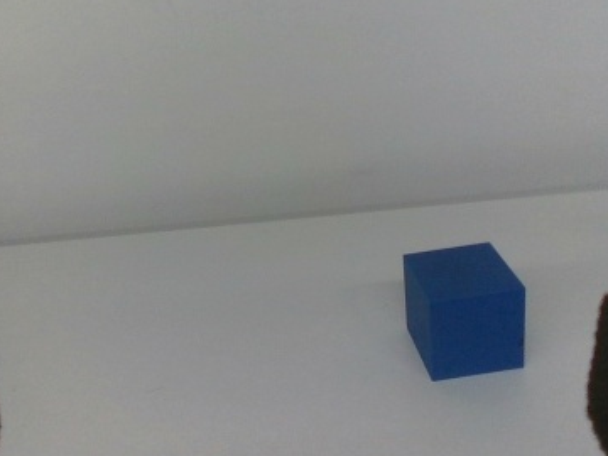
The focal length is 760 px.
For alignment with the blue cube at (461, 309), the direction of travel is right.
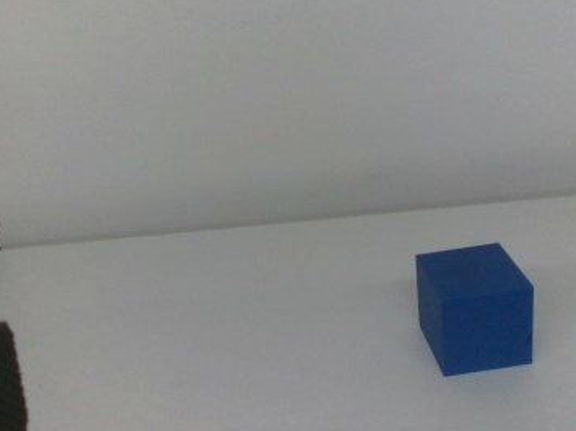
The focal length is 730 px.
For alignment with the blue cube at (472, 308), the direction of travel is right.
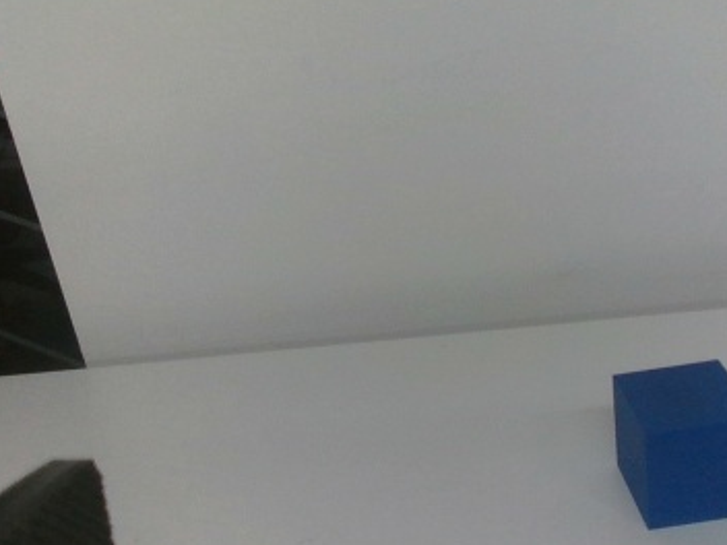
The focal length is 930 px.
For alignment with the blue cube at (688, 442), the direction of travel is right.
